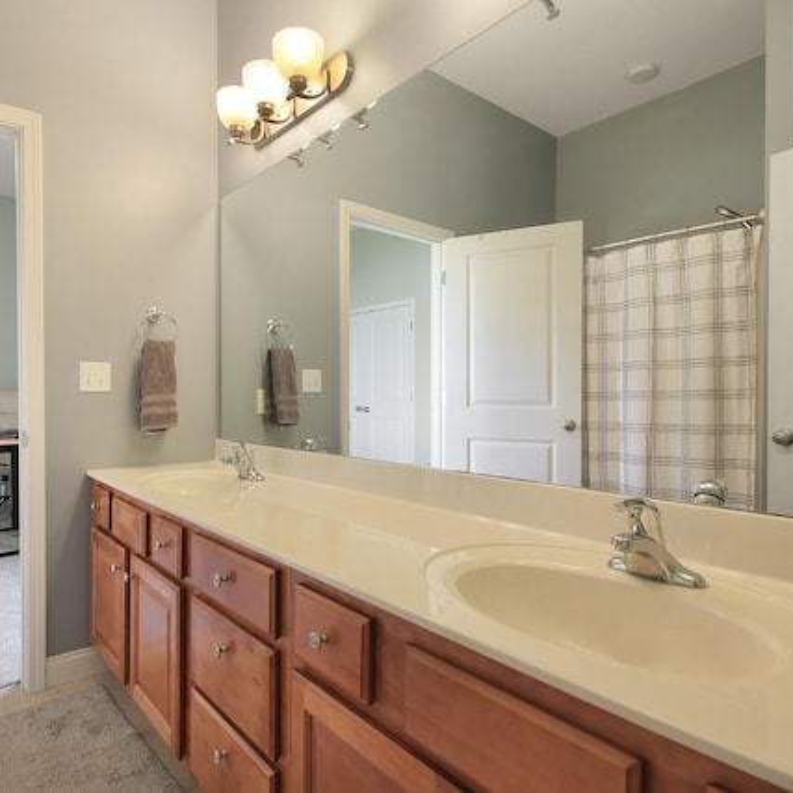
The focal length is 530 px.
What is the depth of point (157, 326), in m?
2.22
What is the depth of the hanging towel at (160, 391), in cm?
213.5
